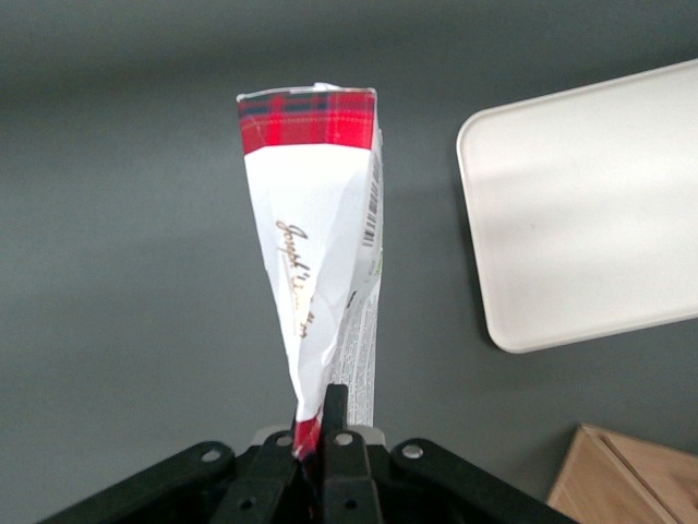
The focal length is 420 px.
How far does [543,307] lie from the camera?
47.1cm

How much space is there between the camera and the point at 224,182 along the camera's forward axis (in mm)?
454

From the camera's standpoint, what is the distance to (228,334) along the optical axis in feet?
1.61

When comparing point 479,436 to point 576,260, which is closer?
point 576,260

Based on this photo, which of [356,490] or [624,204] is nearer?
[356,490]

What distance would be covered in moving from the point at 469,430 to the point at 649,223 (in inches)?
12.07

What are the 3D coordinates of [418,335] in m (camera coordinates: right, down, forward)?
(0.076, 0.078, 0.485)

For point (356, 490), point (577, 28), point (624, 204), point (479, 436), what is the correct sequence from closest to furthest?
point (356, 490) < point (577, 28) < point (624, 204) < point (479, 436)

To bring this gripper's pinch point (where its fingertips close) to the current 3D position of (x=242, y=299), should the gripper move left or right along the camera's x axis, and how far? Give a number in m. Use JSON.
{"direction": "left", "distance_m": 0.112}

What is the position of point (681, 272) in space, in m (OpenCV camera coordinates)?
(0.359, 0.005, 0.458)

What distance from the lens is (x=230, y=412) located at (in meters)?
0.51

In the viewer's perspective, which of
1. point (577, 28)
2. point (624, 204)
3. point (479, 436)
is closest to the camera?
point (577, 28)

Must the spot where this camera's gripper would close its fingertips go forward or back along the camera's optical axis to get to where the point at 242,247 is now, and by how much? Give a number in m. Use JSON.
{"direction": "forward", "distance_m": 0.305}

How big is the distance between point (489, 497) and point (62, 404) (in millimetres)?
585

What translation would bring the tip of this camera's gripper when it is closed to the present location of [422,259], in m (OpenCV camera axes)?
(0.090, -0.062, 0.302)

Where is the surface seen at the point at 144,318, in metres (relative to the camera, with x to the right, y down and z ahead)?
(-0.241, 0.059, 0.489)

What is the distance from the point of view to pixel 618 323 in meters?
0.47

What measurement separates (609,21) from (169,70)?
440mm

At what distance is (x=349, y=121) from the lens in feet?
0.38

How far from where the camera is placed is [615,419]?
49.9 centimetres

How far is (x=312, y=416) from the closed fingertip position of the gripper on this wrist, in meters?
0.04

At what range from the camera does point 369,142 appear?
0.12m

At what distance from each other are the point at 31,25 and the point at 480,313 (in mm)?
557

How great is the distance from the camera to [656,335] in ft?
1.56

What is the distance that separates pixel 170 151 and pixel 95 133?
82 mm

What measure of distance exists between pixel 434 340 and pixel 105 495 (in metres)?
0.42

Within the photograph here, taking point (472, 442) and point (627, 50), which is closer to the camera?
point (627, 50)
